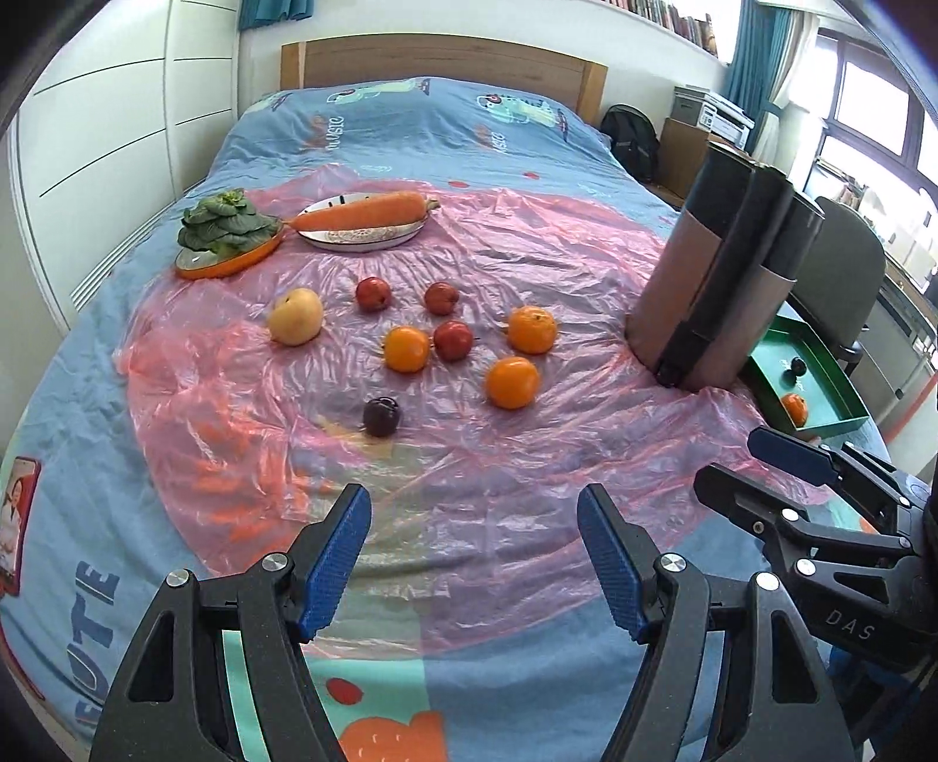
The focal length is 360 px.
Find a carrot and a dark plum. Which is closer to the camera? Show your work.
Carrot: at (364, 213), depth ≈ 41.5 cm
Dark plum: at (381, 417), depth ≈ 23.9 cm
Comparison: 23.9 < 41.5
Closer to the camera: dark plum
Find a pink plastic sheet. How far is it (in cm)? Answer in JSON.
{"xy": [528, 444], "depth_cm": 25.0}
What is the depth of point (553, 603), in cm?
17.9
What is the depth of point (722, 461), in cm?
24.3
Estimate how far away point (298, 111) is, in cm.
80.5
